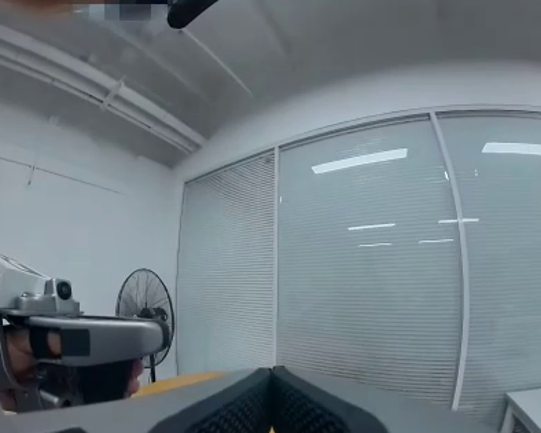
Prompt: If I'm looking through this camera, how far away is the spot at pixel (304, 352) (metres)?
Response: 1.08 metres

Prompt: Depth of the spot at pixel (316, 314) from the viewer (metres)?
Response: 1.12 metres

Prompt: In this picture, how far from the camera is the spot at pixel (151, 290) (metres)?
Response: 1.45 metres

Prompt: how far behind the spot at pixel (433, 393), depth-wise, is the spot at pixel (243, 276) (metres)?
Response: 0.78 metres

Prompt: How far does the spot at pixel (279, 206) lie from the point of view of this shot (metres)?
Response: 1.48 metres

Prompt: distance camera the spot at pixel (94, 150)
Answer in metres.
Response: 1.60 metres

